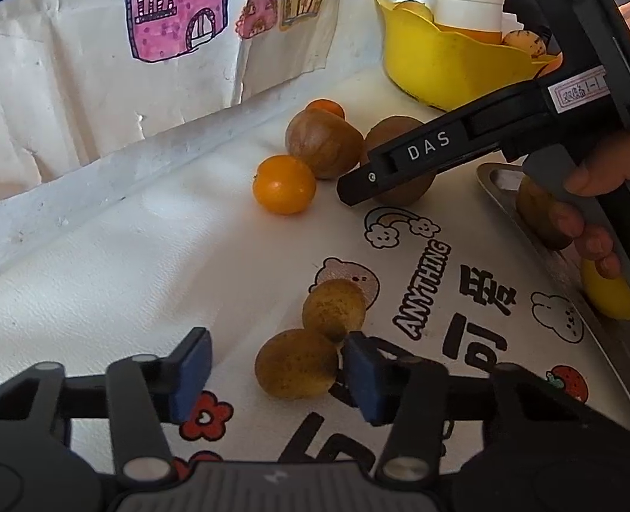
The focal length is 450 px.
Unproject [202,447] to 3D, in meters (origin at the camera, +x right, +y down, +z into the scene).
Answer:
(-0.037, 0.066, 0.139)

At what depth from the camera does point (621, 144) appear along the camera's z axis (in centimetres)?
15.3

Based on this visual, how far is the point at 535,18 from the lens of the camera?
2.163 ft

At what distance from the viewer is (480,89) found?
1.370 ft

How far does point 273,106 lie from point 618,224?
0.896 feet

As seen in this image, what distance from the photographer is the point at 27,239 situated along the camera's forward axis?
0.180 m

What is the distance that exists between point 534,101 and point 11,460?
0.203 m

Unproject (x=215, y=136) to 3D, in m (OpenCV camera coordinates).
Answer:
(-0.067, -0.081, 0.289)

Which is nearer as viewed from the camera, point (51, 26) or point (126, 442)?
point (126, 442)

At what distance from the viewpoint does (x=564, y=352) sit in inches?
8.33

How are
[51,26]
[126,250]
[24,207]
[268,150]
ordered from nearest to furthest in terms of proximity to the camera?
[51,26] → [24,207] → [126,250] → [268,150]

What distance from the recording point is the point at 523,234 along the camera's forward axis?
29.1 centimetres

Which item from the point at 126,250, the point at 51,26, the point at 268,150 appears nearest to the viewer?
the point at 51,26

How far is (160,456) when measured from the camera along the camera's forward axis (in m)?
0.063

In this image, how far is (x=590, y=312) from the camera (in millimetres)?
226

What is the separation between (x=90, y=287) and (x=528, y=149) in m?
0.206

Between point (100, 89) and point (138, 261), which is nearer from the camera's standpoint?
point (100, 89)

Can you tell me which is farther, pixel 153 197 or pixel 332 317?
pixel 153 197

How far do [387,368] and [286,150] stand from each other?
0.208 m

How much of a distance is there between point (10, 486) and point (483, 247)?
0.278 metres

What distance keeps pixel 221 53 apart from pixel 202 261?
0.429 feet

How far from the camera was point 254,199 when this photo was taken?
25.9 centimetres

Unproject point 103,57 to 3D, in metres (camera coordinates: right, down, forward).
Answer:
(-0.095, -0.090, 0.170)
